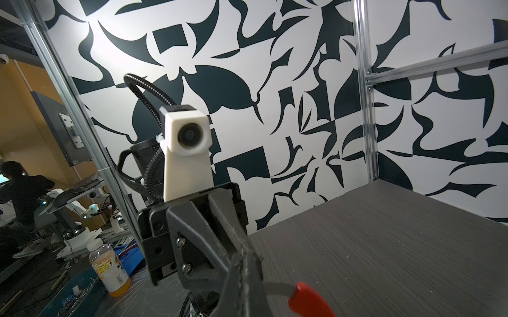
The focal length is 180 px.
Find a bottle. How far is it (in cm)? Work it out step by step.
Position in the image: (103, 258)
Endpoints: (93, 240), (122, 293)
Size in the image = √((122 - 93)² + (293 - 240)²) = 60 px
Physical size ≈ 20.2 cm
Distance from the camera = focal length · physical size / size in the image = 180 · 20.2 / 60 = 60.6 cm
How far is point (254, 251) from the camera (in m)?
0.10
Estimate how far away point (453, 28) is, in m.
0.46
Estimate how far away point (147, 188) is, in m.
0.22
